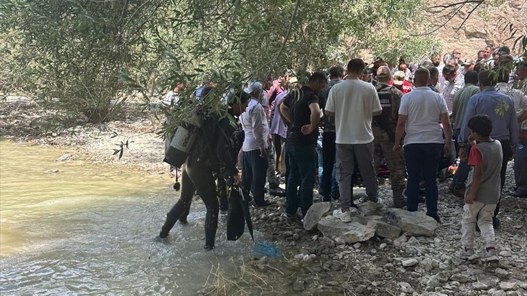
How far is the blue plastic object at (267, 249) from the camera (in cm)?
573.8
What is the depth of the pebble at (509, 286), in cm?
418.2
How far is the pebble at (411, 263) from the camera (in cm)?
488.7
